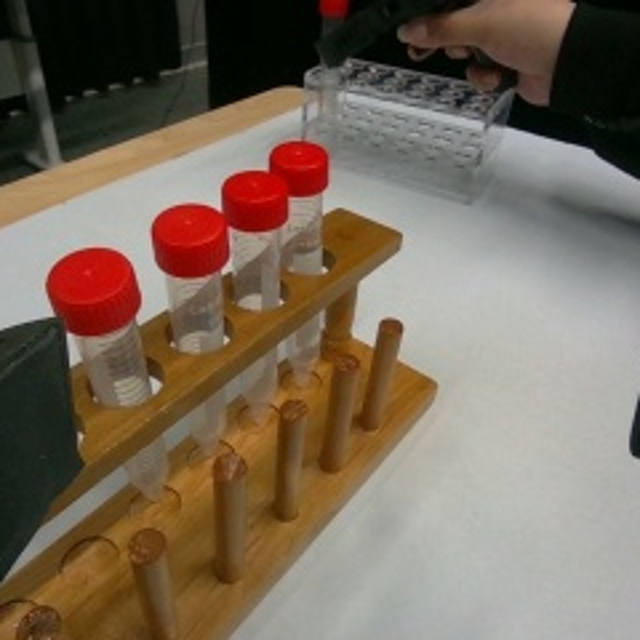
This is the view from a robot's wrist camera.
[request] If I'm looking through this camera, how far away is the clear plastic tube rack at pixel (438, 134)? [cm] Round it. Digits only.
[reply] 44
